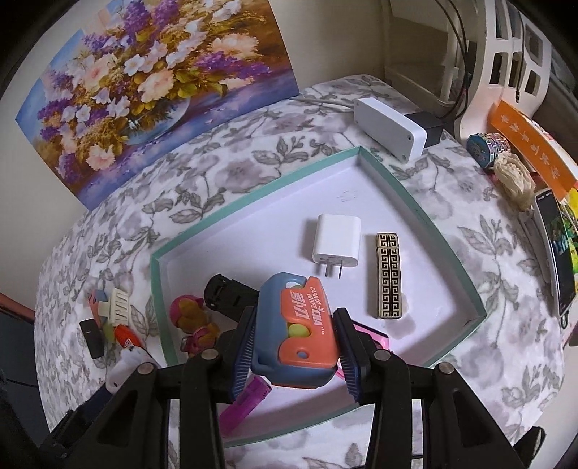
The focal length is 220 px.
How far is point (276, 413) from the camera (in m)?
0.169
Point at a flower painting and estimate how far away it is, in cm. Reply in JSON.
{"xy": [145, 98], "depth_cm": 26.7}
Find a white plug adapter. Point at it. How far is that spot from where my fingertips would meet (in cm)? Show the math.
Where the fingertips would meet: pixel (294, 315), depth: about 12.9 cm
White plug adapter: pixel (336, 246), depth: about 19.3 cm
Forward = object depth - fingertip depth = 19.3 - 12.9 = 6.4 cm
Right of the fingertips: about 3.7 cm
Down from the fingertips: about -4.3 cm
Straight-line distance = sqrt(forward^2 + right^2 + down^2) = sqrt(6.4^2 + 3.7^2 + (-4.3)^2) = 8.6 cm
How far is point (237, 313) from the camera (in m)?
0.187
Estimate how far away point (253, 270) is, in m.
0.230
